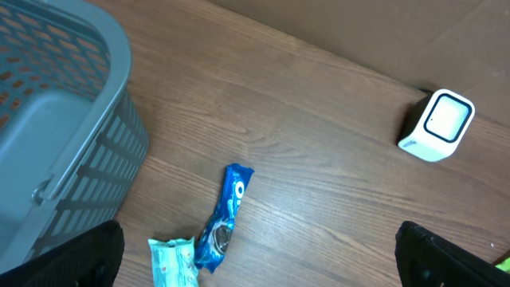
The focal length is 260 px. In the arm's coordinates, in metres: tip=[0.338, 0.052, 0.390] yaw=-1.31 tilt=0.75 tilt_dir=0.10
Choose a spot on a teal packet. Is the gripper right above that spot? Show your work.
Teal packet: at (172, 253)
Where the gripper would land: (224, 222)
Offset right in the image ≈ -0.081 m
Offset up in the image ≈ -0.049 m
Image right, in the arm's axes = (cos(yaw), sin(yaw)) = (cos(-1.31), sin(-1.31)) = (0.258, -0.966)
Image up, in the arm's axes = (-sin(yaw), cos(yaw)) = (0.966, 0.258)
Move = offset right × image right + offset up × image up = -0.081 × (0.258, -0.966) + (-0.049) × (0.966, 0.258) = (-0.068, 0.066) m
New position = tip + move = (0.338, 0.052) + (-0.068, 0.066) = (0.270, 0.118) m
Distance to move = √((-0.068)² + 0.066²) = 0.095 m
Lined up (within 0.02 m)? 0.095 ≥ 0.02, so no
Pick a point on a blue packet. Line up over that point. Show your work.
Blue packet: at (215, 239)
Where the gripper would land: (224, 222)
Offset right in the image ≈ -0.014 m
Offset up in the image ≈ -0.026 m
Image right, in the arm's axes = (cos(yaw), sin(yaw)) = (cos(-1.31), sin(-1.31)) = (0.258, -0.966)
Image up, in the arm's axes = (-sin(yaw), cos(yaw)) = (0.966, 0.258)
Move = offset right × image right + offset up × image up = -0.014 × (0.258, -0.966) + (-0.026) × (0.966, 0.258) = (-0.029, 0.007) m
New position = tip + move = (0.338, 0.052) + (-0.029, 0.007) = (0.309, 0.059) m
Distance to move = √((-0.029)² + 0.007²) = 0.030 m
Lined up before moving (within 0.02 m)? 0.030 ≥ 0.02, so no
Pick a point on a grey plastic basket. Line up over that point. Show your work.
Grey plastic basket: at (75, 139)
Where the gripper would land: (224, 222)
Offset right in the image ≈ -0.134 m
Offset up in the image ≈ 0.069 m
Image right, in the arm's axes = (cos(yaw), sin(yaw)) = (cos(-1.31), sin(-1.31)) = (0.258, -0.966)
Image up, in the arm's axes = (-sin(yaw), cos(yaw)) = (0.966, 0.258)
Move = offset right × image right + offset up × image up = -0.134 × (0.258, -0.966) + 0.069 × (0.966, 0.258) = (0.032, 0.147) m
New position = tip + move = (0.338, 0.052) + (0.032, 0.147) = (0.370, 0.199) m
Distance to move = √(0.032² + 0.147²) = 0.150 m
Lined up before moving (within 0.02 m)? 0.150 ≥ 0.02, so no
